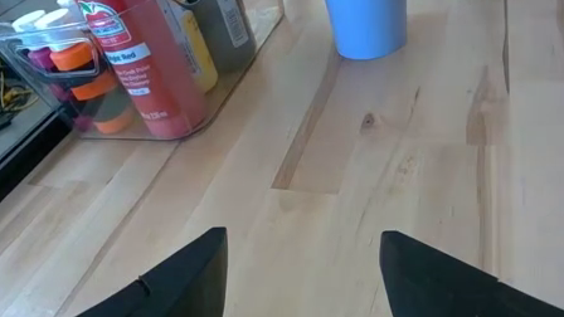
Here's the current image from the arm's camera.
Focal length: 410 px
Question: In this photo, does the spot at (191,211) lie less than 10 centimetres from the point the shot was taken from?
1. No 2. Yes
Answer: 1

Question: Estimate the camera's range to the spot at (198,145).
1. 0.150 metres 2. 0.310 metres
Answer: 2

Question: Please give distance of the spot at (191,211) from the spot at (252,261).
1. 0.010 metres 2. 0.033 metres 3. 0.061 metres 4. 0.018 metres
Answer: 3

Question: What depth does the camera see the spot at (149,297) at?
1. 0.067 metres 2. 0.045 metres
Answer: 1

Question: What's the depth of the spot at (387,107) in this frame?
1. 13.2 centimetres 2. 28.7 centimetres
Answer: 2

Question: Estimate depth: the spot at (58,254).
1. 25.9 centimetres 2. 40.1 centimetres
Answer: 1

